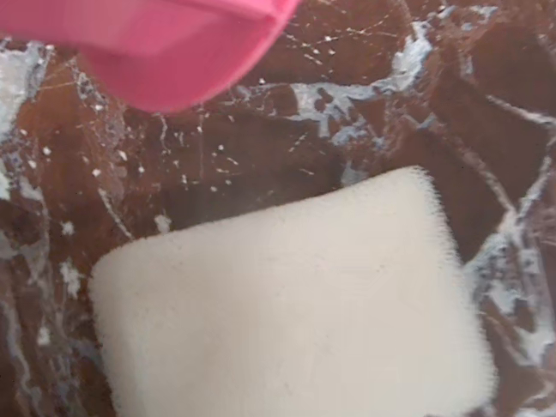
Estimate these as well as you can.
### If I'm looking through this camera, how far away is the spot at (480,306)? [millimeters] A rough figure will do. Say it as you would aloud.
Two hundred thirty-five millimetres.

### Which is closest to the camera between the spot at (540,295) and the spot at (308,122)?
The spot at (308,122).

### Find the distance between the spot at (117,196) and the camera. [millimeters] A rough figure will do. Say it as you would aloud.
One hundred sixty-six millimetres.

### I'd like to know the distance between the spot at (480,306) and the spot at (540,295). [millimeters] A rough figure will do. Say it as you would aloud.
Thirty-seven millimetres.

